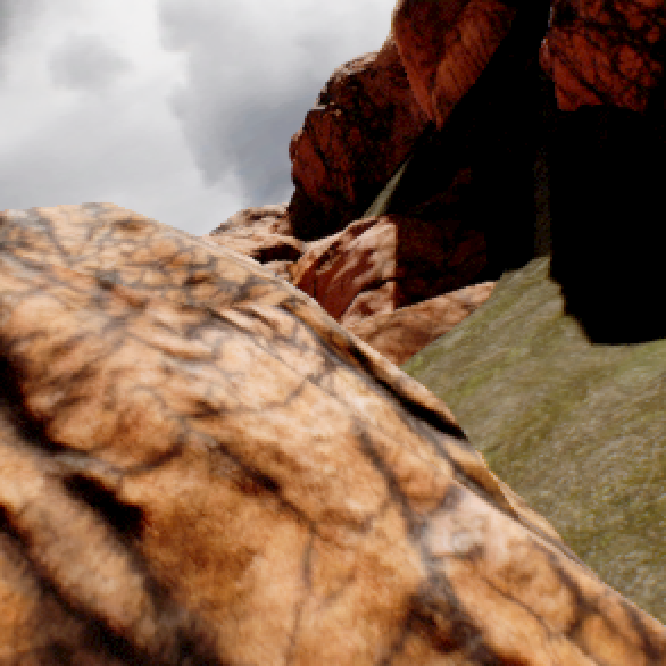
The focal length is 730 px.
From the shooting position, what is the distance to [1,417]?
5305 millimetres

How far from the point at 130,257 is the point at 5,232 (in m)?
1.69

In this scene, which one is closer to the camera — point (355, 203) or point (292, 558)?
point (292, 558)

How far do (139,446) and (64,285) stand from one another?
1783 millimetres

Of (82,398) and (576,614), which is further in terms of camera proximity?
(576,614)

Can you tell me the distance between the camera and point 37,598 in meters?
4.48

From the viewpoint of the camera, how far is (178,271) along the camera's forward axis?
29.4 feet

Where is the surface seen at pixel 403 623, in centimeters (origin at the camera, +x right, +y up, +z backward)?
(44, -186, -532)

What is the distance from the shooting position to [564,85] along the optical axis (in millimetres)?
19688

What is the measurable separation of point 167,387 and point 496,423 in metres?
8.04

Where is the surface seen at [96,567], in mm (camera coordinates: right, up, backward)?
(-1473, -1389, -4727)

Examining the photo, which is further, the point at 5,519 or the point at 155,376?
the point at 155,376

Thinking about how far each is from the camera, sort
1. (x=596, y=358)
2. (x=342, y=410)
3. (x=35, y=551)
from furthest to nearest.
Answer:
(x=596, y=358)
(x=342, y=410)
(x=35, y=551)

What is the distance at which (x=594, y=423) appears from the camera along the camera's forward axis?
1112cm

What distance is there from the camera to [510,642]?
5.60 m

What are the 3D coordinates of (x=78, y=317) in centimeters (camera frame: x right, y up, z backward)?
(-216, 16, -607)

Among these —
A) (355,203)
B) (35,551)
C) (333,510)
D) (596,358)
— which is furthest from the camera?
(355,203)

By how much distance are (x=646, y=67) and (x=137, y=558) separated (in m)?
16.0

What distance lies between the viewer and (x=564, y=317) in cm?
1569

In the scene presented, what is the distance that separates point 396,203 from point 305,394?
31325mm

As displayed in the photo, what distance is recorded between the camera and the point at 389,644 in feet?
17.0

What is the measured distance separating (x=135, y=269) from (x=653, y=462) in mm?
6733

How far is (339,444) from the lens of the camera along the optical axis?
6.44 meters
